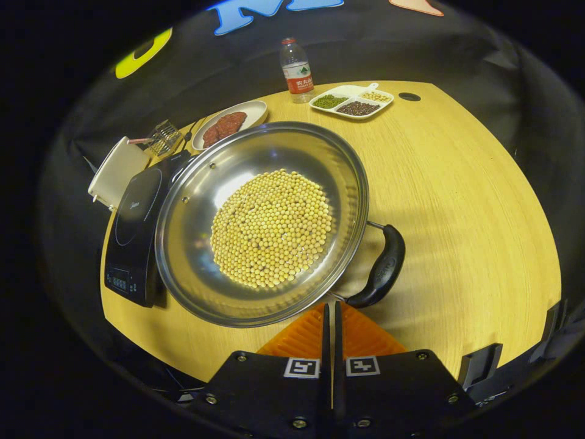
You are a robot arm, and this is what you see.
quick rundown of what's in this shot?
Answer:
A gripper reaches toward a wide metal pan of yellow beans on a light wood table, with a black cooktop, a bottle, a plate of reddish food and a divided white dish around it.
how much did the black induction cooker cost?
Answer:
The photo doesn't show a price, so I can't tell what the cooker cost.
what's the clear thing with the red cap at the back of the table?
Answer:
It's a plastic bottle with a red and white label.
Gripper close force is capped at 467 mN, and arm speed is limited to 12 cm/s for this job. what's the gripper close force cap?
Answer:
467 mN
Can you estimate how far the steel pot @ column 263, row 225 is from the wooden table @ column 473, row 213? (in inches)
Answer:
10.8in
